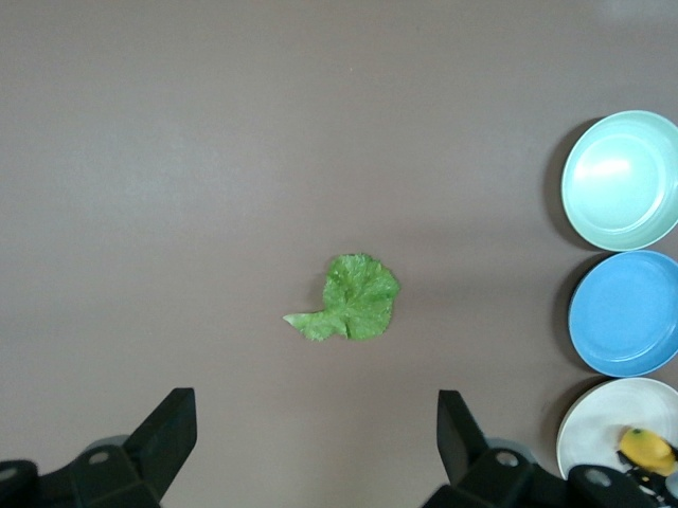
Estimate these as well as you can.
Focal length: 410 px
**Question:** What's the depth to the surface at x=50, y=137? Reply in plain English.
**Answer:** The surface at x=50, y=137 lies at roughly 55.0 centimetres from the camera.

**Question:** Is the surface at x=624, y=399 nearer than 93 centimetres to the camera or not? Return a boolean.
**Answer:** True

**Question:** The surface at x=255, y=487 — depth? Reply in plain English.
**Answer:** The surface at x=255, y=487 sits 64.6 centimetres from the camera.

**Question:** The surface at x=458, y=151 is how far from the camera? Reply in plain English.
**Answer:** The estimated depth of the surface at x=458, y=151 from the camera is 58.8 centimetres.

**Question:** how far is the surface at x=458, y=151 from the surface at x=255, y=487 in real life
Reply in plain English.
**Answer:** distance from the surface at x=255, y=487 to the surface at x=458, y=151 is roughly 60.2 centimetres

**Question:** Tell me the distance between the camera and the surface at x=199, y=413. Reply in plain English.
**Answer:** The camera is separated from the surface at x=199, y=413 by 62.2 centimetres.

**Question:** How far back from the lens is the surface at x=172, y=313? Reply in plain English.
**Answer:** From where the picture was taken, the surface at x=172, y=313 is about 59.7 centimetres away.

